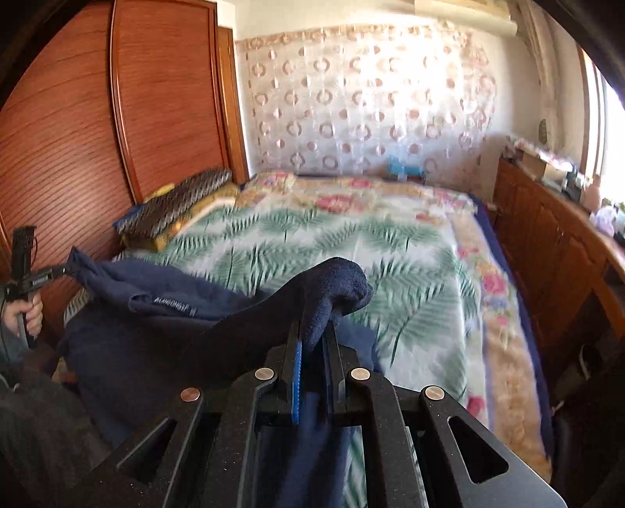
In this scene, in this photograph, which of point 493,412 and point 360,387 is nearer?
point 360,387

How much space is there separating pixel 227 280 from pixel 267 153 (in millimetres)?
2164

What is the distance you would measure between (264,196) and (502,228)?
5.768 ft

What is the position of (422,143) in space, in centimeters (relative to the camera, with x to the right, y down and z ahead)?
(91.2, -101.5, 164.2)

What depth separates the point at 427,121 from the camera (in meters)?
1.51

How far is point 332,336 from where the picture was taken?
3.85 inches

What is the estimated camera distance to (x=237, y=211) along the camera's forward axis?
1.767ft

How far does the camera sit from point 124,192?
0.80 metres

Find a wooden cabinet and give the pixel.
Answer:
(555, 242)

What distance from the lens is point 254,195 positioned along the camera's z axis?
1301 millimetres

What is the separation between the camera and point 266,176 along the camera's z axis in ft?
4.92

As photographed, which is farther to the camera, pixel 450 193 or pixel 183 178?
pixel 450 193

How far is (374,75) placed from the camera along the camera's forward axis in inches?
56.64

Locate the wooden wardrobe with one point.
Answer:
(78, 137)

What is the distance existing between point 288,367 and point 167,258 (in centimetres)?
42.7

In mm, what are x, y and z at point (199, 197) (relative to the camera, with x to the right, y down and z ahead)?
(-257, -161, 502)

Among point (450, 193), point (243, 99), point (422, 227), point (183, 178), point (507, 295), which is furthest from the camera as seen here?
point (243, 99)

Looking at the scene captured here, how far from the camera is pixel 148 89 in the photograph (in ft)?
2.26

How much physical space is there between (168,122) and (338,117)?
139.6 centimetres
